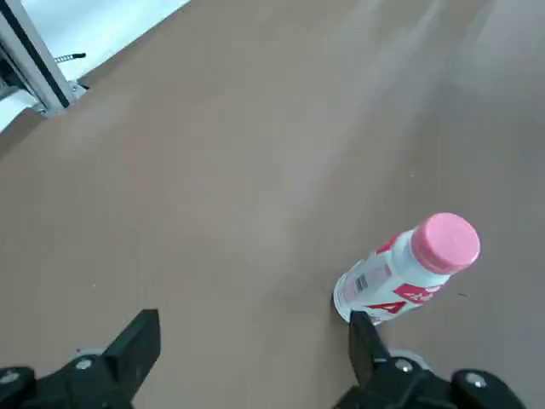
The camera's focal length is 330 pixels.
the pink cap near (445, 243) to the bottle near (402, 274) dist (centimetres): 5
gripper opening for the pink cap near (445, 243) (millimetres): 43
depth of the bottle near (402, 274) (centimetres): 25
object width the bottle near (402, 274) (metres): 0.05
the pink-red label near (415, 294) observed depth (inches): 10
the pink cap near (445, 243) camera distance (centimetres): 22
